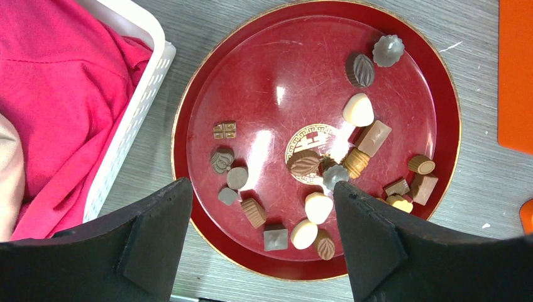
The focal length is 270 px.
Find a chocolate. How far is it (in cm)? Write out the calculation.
Location: (376, 132)
Endpoints: (363, 151), (383, 123)
Apparent size = √((383 − 363)² + (151 − 123)²) = 34 px
Physical size ≈ 3.6 cm
Depth = focal length × physical size / apparent size = 270 × 3.6 / 34 = 28.6 cm
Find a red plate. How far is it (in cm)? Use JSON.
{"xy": [271, 84], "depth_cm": 27.5}
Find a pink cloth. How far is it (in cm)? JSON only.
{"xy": [73, 66], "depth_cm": 19.3}
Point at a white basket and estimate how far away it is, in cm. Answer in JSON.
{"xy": [136, 16], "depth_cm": 17.5}
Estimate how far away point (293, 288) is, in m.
0.36
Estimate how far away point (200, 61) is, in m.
0.27
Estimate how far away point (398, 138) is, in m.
0.30
